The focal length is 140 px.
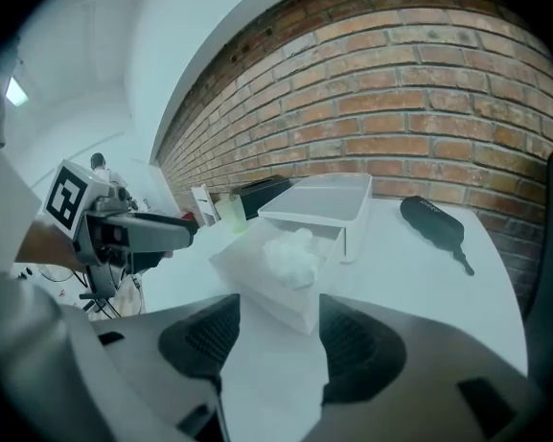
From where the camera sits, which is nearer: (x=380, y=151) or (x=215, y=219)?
(x=380, y=151)

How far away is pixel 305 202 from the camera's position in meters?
0.278

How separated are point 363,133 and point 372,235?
0.904 ft

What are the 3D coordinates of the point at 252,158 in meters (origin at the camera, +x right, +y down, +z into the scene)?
(-0.109, -0.282, 0.624)

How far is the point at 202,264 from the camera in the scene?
12.63 inches

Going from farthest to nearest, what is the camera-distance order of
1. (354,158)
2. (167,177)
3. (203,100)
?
(167,177)
(203,100)
(354,158)

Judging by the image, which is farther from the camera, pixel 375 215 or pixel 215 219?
pixel 215 219

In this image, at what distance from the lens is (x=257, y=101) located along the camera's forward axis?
1.493ft

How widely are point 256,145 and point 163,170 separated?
207.8cm

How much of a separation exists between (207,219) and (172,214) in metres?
1.509

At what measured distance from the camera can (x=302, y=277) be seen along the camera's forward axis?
0.194 metres

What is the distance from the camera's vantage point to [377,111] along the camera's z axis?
0.886 feet

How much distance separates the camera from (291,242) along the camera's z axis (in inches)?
10.15

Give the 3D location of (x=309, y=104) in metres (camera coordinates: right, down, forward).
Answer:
(0.095, -0.354, 0.365)

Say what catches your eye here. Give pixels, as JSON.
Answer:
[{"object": "box", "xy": [277, 284]}]

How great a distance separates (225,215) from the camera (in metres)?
0.401

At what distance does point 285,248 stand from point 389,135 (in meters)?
0.384

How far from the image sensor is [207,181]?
1.015 meters
